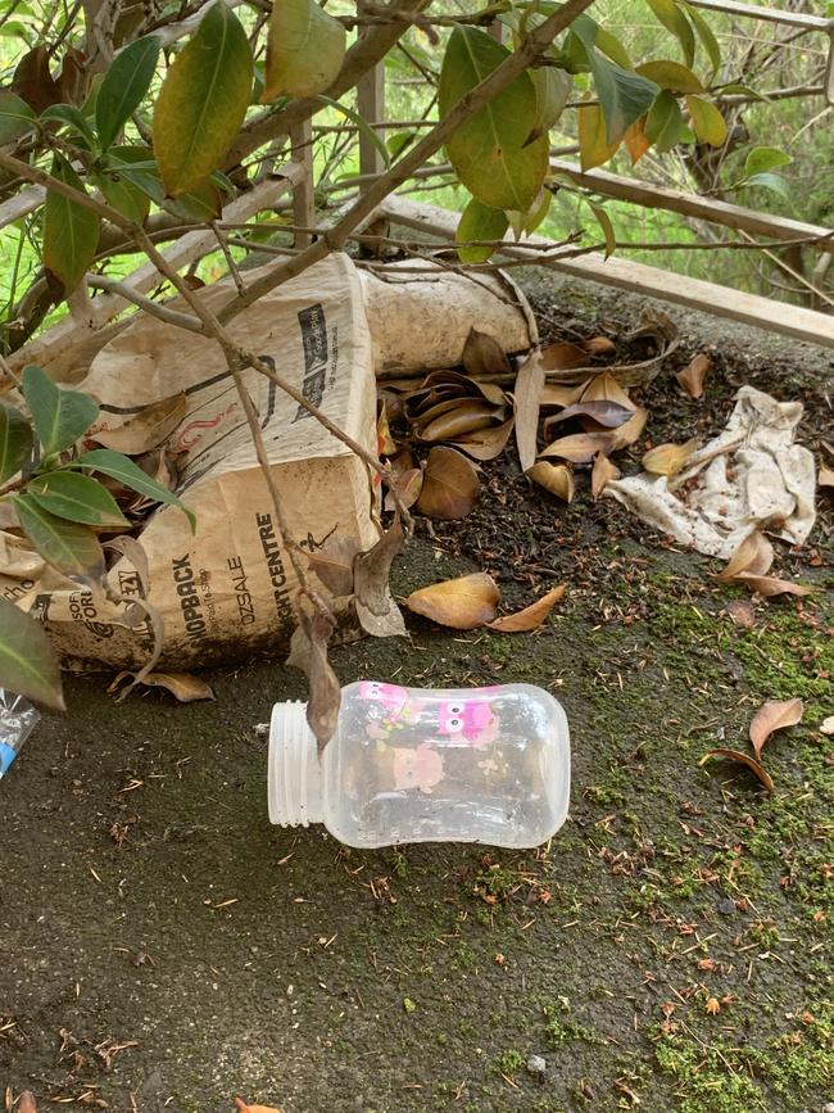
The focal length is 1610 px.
Prompt: How far off is the crumpled plastic bag at (734,482) from whoever took this picture in meters? Just the number.
Response: 0.881

Prompt: From this photo, how wide is the yellow leaf at (457,601) in meters? Just the number.
Response: 0.025

Prompt: open gripper how much for the crumpled plastic bag at (734,482) in meters? Just the number.
Response: 0.095

Prompt: How far should the jaws open to grab the clear plastic bottle at (425,765) in meters? Just the number.
Response: 0.067

